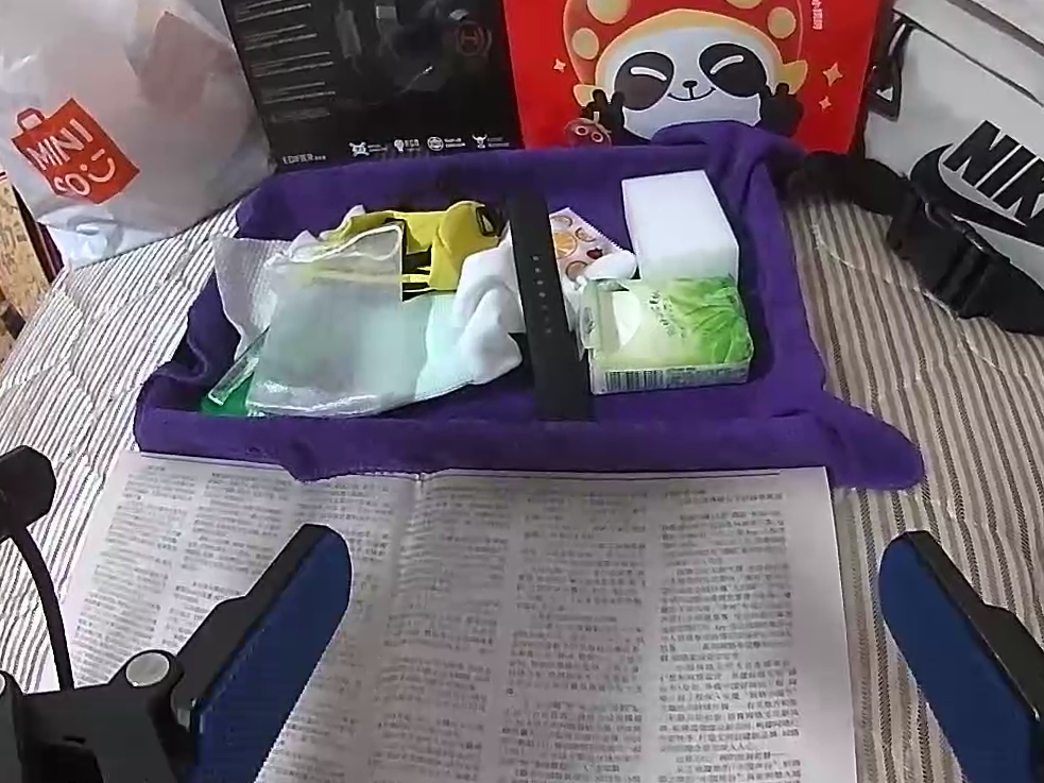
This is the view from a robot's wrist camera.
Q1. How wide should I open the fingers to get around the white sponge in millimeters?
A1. 52 millimetres

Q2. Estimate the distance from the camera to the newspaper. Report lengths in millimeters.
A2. 202 millimetres

